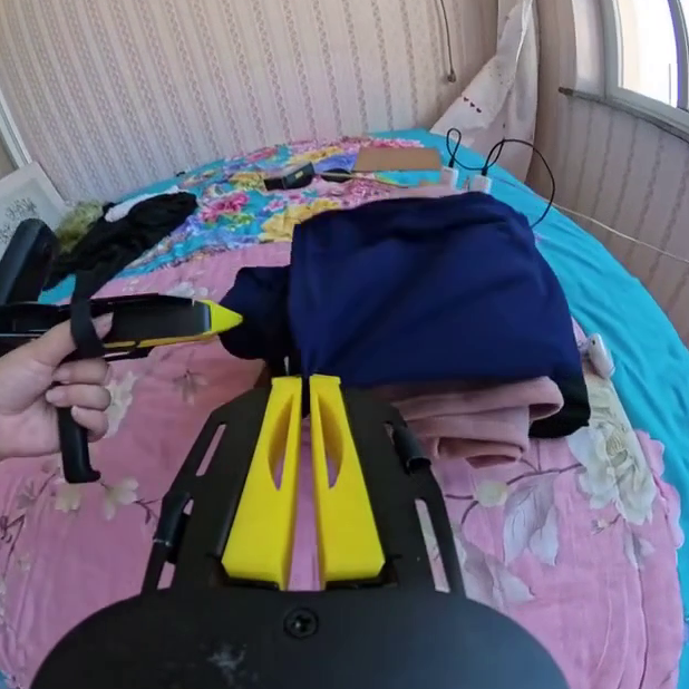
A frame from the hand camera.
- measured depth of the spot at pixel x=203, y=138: 118.5cm
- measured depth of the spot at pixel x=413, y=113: 117.7cm
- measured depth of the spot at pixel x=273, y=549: 5.6cm
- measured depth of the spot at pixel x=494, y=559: 19.4cm
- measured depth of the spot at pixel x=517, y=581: 17.8cm
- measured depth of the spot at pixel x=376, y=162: 88.4cm
